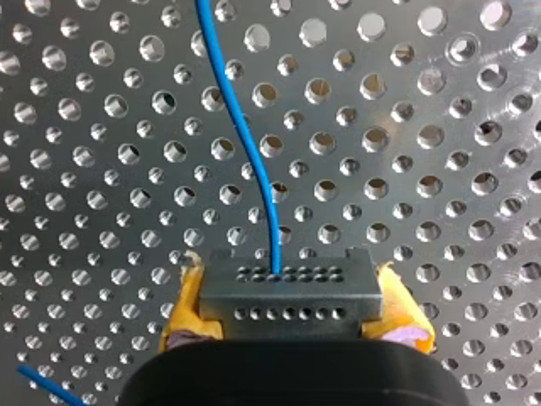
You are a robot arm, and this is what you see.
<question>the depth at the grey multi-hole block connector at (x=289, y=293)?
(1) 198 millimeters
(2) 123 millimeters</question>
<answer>2</answer>
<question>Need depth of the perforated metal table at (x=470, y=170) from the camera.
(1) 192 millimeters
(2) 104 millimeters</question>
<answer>1</answer>
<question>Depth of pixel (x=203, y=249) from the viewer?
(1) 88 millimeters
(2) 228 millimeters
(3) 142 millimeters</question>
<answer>2</answer>
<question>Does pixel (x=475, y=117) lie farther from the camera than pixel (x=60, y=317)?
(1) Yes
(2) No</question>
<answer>2</answer>
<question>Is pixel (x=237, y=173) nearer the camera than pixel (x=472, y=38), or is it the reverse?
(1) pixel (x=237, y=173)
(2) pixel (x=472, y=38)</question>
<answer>2</answer>
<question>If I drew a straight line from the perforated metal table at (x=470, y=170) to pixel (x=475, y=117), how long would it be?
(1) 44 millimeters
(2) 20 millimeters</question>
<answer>2</answer>
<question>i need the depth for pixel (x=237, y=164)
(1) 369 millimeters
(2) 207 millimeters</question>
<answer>2</answer>
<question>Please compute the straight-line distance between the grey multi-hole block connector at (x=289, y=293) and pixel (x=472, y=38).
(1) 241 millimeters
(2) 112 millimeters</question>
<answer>2</answer>
